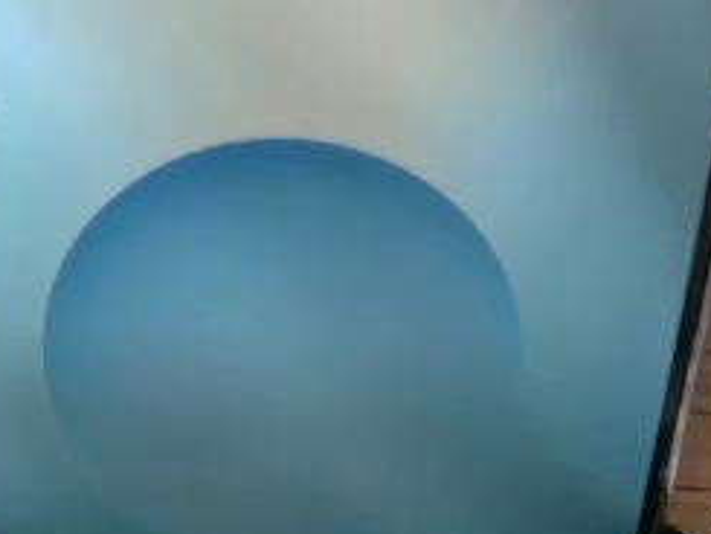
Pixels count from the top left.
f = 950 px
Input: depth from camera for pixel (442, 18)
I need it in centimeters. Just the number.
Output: 7.0
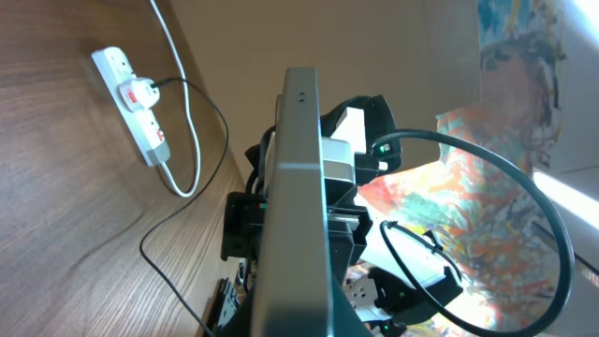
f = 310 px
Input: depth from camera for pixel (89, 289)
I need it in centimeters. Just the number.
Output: 36.7
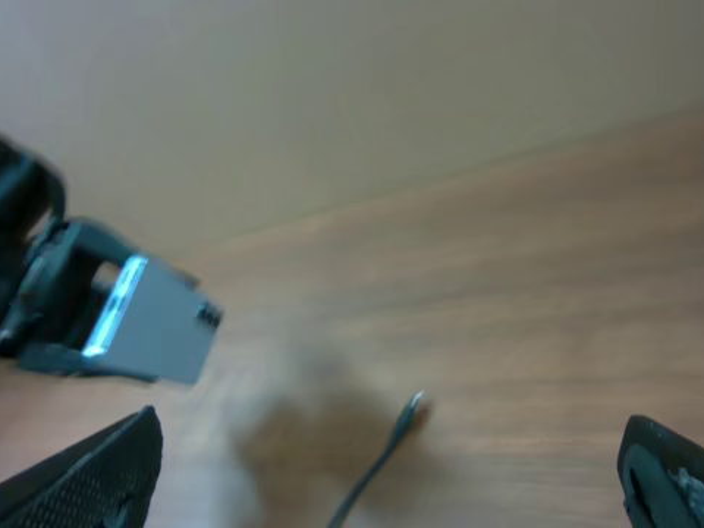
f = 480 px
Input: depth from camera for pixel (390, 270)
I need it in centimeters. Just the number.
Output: 52.4
